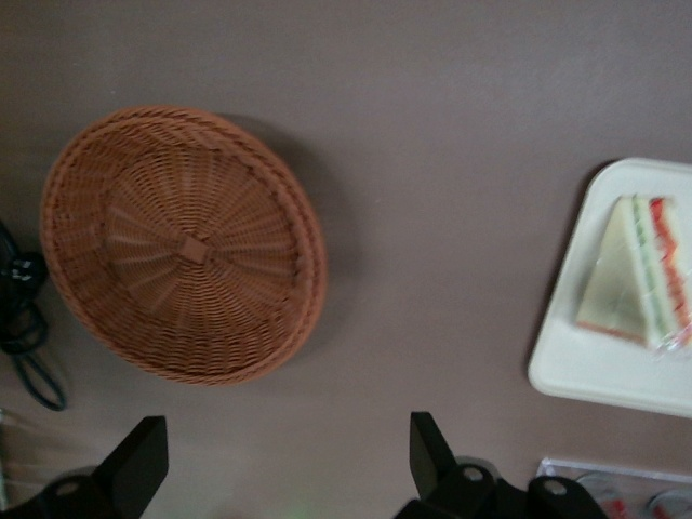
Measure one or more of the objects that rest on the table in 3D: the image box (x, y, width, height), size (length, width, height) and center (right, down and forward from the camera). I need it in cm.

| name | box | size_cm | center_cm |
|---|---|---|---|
| brown wicker basket | [42, 106, 285, 279] | [27.9, 27.2, 5.6] | [-15.8, -0.9, 43.5] |

